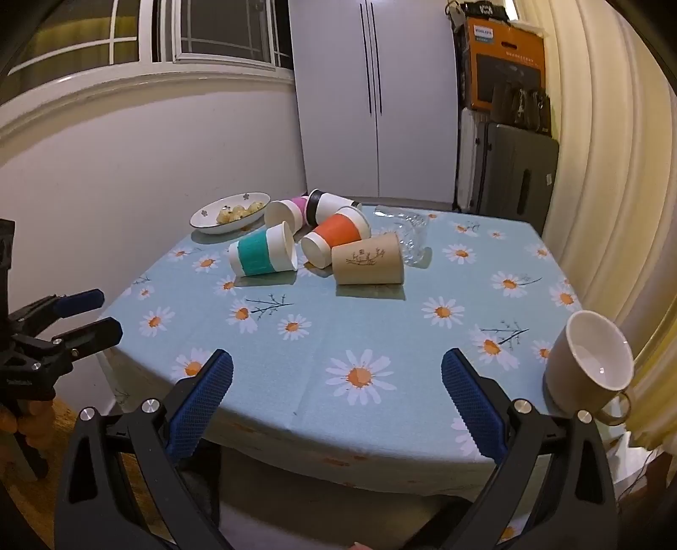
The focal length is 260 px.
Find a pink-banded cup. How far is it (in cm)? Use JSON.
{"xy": [288, 213], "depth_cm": 44.4}
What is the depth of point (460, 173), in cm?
137.4
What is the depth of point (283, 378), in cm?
24.3
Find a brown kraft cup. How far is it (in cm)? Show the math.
Pixel: (367, 259)
Endpoints: (332, 268), (402, 257)
Apparent size = √((402 - 332)² + (268 - 257)²) = 71 px
True size ≈ 8.7 cm
Depth = focal length × true size / apparent size = 260 × 8.7 / 71 = 31.9 cm
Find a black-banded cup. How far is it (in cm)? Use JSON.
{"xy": [328, 206], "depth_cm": 45.8}
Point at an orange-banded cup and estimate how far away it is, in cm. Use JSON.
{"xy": [337, 237], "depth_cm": 36.8}
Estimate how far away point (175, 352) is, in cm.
27.3
